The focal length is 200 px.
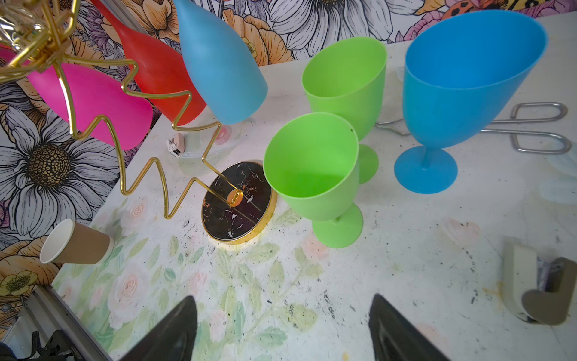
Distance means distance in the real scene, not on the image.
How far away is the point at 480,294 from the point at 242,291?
11.64 inches

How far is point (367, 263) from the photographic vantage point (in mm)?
267

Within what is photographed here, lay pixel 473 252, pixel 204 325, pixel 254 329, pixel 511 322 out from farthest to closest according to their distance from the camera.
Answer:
pixel 204 325
pixel 254 329
pixel 473 252
pixel 511 322

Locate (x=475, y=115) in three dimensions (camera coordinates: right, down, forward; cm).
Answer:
(15.2, -5.6, 15.9)

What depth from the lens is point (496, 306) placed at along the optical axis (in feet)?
0.68

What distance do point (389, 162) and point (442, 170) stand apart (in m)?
0.07

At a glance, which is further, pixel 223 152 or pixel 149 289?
pixel 223 152

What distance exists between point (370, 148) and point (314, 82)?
15.8cm

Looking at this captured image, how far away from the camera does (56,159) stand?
543mm

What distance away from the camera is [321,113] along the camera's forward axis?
18.5 centimetres

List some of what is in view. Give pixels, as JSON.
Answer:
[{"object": "blue glass", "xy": [462, 93]}]

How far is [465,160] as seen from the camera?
27.5cm

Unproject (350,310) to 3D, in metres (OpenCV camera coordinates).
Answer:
(0.085, 0.140, 0.253)

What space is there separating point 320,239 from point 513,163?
0.26 m

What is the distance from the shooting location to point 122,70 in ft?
2.10

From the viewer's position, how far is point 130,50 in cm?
25.3

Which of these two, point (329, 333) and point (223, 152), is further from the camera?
point (223, 152)

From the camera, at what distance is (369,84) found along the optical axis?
0.592ft
